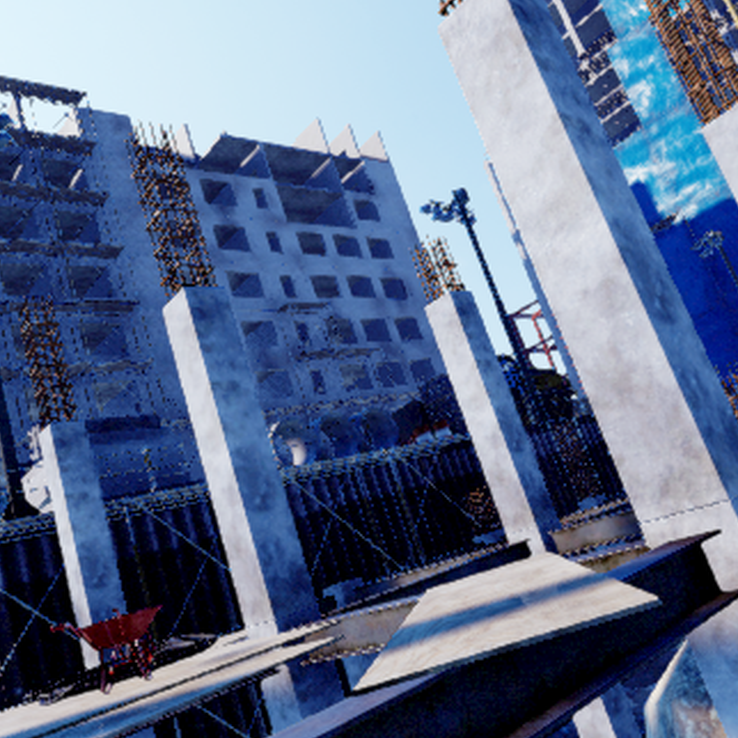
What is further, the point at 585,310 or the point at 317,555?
the point at 317,555

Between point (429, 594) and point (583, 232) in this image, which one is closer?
point (583, 232)

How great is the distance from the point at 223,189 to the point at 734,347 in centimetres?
4278

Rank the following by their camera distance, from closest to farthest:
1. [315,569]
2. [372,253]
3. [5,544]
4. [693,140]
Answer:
[5,544]
[315,569]
[693,140]
[372,253]

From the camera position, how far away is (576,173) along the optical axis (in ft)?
16.5

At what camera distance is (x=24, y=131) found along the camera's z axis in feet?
148

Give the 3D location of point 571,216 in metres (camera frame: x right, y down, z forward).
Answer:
(1.37, -1.04, 5.08)

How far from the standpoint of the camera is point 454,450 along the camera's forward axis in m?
25.4

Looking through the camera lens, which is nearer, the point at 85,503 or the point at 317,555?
the point at 85,503

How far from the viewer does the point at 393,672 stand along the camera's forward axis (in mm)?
2881

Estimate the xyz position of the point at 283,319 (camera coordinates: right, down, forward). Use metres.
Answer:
(-6.66, -3.76, 55.54)

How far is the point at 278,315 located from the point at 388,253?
17231mm

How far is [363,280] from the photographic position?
214 feet

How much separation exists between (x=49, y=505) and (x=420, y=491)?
1119 cm

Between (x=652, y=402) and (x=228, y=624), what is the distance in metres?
15.1

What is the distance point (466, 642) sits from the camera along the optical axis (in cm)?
305

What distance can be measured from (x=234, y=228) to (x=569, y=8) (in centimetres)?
4546

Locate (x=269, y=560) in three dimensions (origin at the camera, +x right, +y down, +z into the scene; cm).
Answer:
(-112, 212, 807)

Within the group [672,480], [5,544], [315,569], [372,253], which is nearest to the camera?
[672,480]

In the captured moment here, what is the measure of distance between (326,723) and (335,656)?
526cm

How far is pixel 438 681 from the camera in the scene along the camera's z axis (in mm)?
2867

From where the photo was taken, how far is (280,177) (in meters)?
68.2

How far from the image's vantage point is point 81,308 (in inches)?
1732
